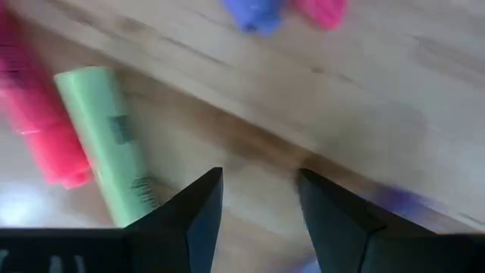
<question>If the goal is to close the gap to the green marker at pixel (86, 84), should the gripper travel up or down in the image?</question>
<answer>up</answer>
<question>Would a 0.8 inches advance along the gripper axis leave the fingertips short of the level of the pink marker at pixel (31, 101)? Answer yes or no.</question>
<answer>no</answer>
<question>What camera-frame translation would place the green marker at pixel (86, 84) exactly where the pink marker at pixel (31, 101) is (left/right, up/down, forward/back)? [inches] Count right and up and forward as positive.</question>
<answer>(-1.2, -0.2, 0.4)</answer>
